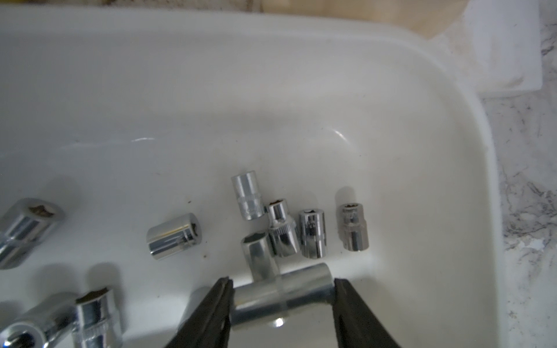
[request] What is the distance between the camera and the socket seen at x=283, y=294 (centimetres)?
[reply] 8.1cm
[request] So how far away from us is the storage box seen at x=479, y=157 in this picture (centimetres)?
[reply] 7.3cm
[request] What depth does the camera see the spot at x=254, y=155 at (centimetres)?
[reply] 11.7cm
